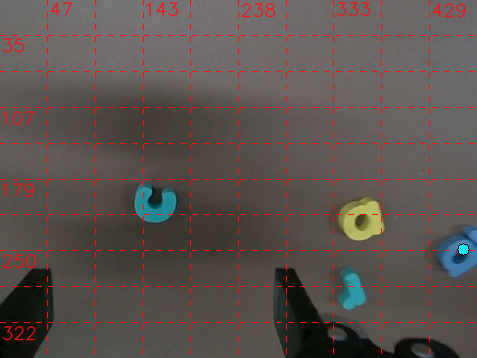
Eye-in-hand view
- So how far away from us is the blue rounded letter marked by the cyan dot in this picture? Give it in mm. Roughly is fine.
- Roughly 267 millimetres.
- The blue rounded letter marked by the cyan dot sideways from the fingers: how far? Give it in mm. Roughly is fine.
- 193 millimetres to the right, roughly.
